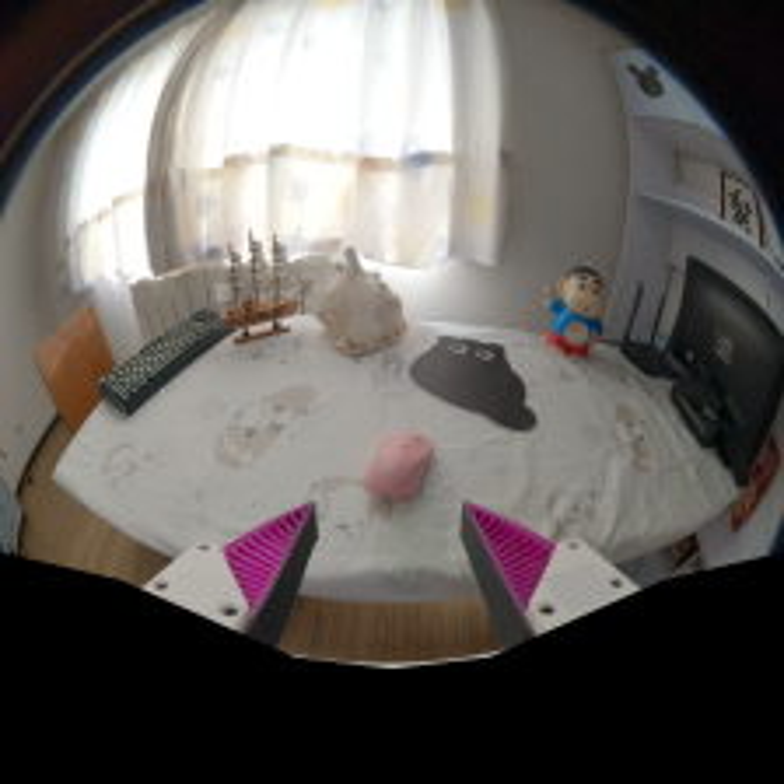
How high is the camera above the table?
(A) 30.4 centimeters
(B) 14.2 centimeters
A
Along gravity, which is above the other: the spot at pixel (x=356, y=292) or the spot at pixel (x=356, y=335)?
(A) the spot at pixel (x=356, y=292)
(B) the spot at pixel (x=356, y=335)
A
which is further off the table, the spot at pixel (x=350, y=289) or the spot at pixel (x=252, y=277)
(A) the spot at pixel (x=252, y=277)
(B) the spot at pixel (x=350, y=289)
A
